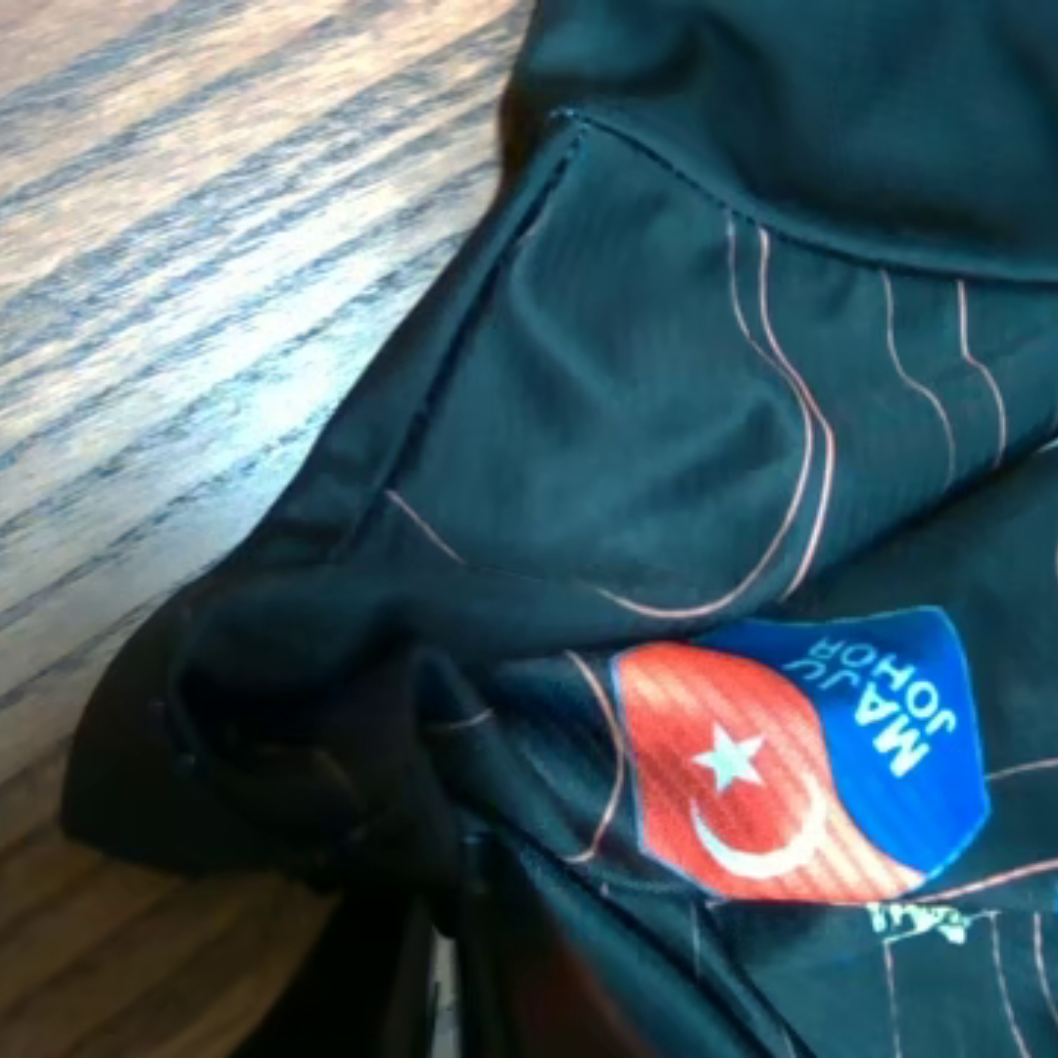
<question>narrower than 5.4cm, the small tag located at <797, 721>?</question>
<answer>Yes.</answer>
